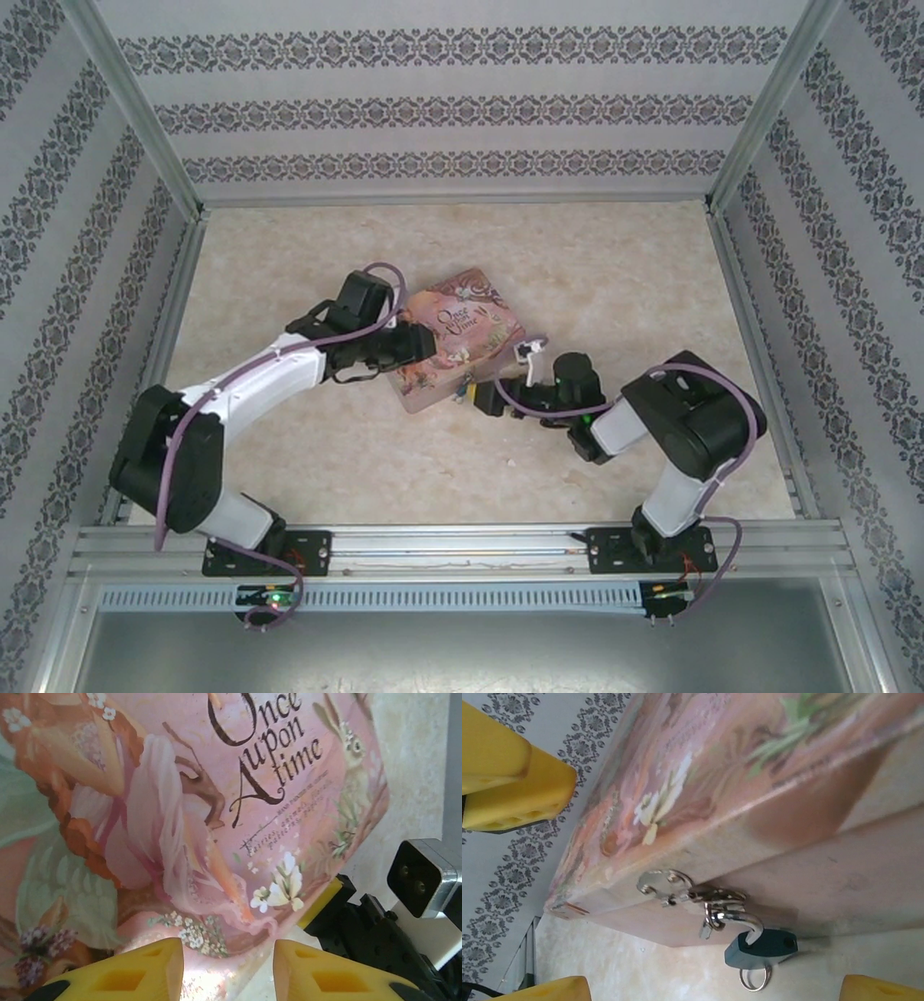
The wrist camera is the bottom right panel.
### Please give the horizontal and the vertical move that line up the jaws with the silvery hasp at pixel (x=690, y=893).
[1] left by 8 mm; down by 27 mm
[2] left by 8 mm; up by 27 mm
2

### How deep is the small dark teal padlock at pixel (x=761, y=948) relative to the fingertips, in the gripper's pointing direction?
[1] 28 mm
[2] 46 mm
1

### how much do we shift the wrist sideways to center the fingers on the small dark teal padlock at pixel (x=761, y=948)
right by 18 mm

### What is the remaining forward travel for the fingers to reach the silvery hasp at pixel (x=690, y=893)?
12 mm

